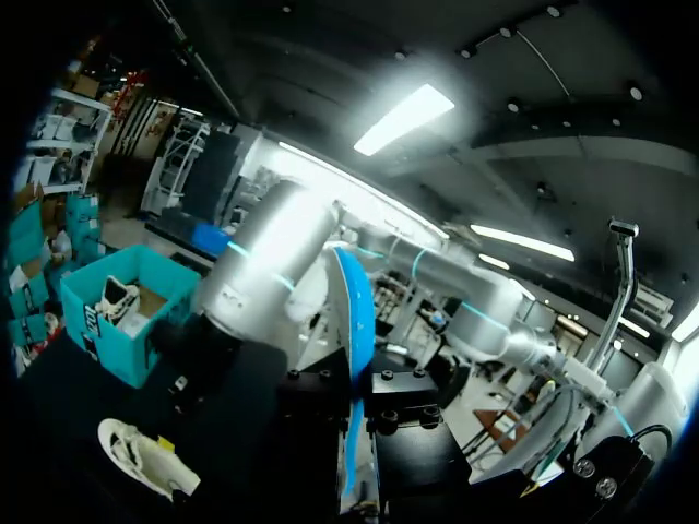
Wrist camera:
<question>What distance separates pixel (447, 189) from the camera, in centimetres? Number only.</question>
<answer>476.4</answer>
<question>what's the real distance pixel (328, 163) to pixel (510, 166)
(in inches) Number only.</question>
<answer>154.9</answer>
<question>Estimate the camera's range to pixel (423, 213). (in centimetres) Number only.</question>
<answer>563.2</answer>
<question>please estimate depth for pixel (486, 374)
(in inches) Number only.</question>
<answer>157.2</answer>
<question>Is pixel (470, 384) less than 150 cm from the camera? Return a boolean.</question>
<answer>false</answer>
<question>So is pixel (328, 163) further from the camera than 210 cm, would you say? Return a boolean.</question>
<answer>true</answer>
